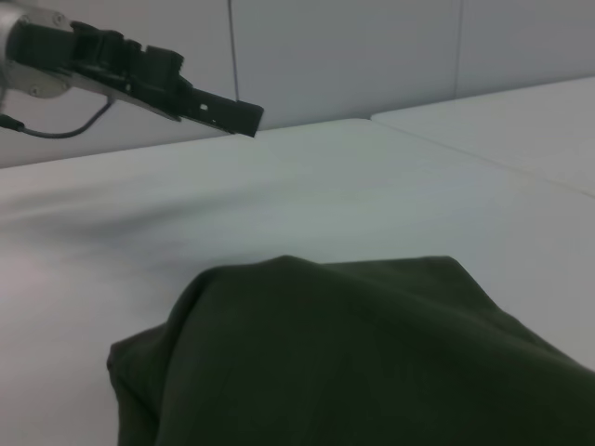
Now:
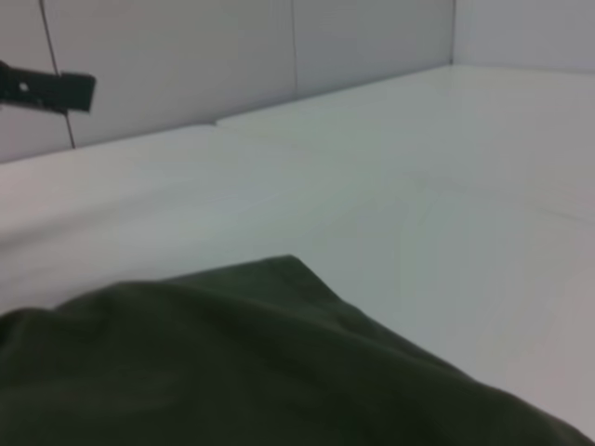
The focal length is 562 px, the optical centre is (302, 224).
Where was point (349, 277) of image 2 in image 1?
[507, 287]
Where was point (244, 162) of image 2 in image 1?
[399, 159]
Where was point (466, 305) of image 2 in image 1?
out of view
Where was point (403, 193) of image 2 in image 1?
[569, 208]
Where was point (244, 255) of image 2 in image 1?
[400, 250]
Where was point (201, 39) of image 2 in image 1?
[368, 35]
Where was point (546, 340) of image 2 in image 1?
out of view
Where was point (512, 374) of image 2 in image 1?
out of view
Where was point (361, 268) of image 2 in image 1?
[520, 279]
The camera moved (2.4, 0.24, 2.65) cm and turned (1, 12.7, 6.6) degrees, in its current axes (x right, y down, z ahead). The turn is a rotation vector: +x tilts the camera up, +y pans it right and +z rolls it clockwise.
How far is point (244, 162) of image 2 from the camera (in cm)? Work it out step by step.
Same point in image 1: (399, 159)
Lens distortion: small
Without the rotation = (399, 159) rotated by (-1, -12.7, -6.6) degrees = (266, 166)
Parallax in x = 266 - 244 = 22 px
Pixels from centre = 266 - 302 = -36 px
Depth = (focal length * move right - pixels from centre * move ahead) / parallax = (562 * 2.4 - (-36) * 2.65) / 22 = (1348.8 - (-95.4)) / 22 = 1444.2 / 22 = 65.6 cm
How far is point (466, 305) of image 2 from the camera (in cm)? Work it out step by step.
Same point in image 1: out of view, so can't triangulate
Depth by eye ~ 33.2 cm
